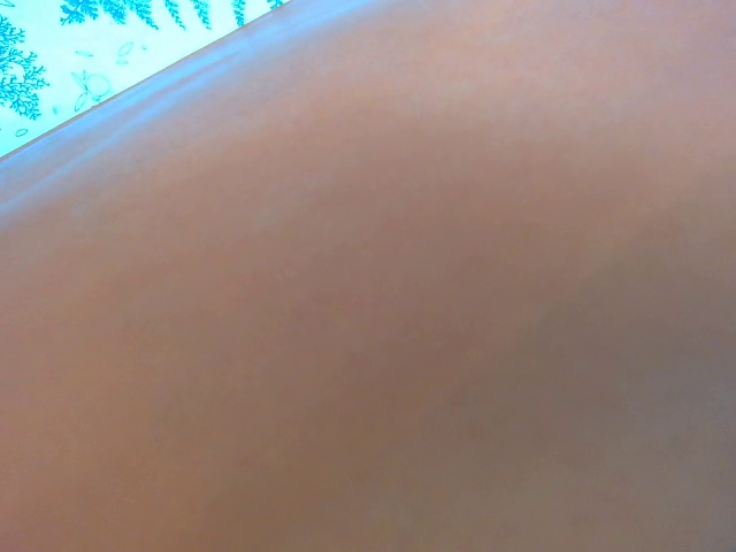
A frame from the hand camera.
The depth of the spot at pixel column 92, row 90 is 21.5 cm.
The estimated depth of the spot at pixel column 160, row 32 from the camera is 22.0 cm.
The depth of the spot at pixel column 48, row 86 is 20.7 cm.
From the spot at pixel column 92, row 90 to the spot at pixel column 48, row 86 it is 1.8 cm.
The camera sees the spot at pixel column 43, row 106 at a depth of 20.9 cm.
